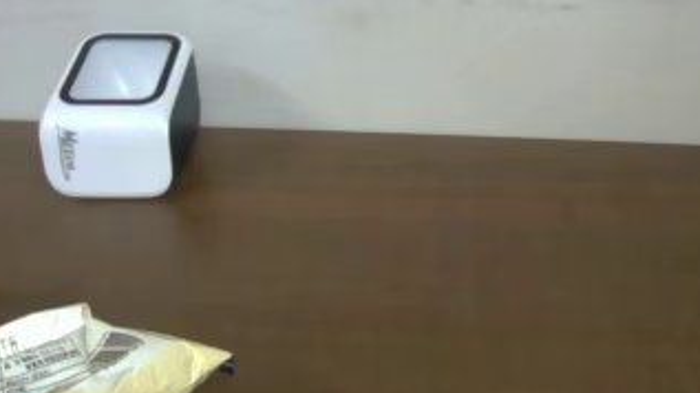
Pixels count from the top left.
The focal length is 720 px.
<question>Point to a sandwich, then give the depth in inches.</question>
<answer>I'd need a view that shows the sandwich, and this one doesn't.</answer>
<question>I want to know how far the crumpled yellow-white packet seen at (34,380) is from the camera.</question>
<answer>The crumpled yellow-white packet seen at (34,380) lies at roughly 11.2 inches from the camera.</answer>
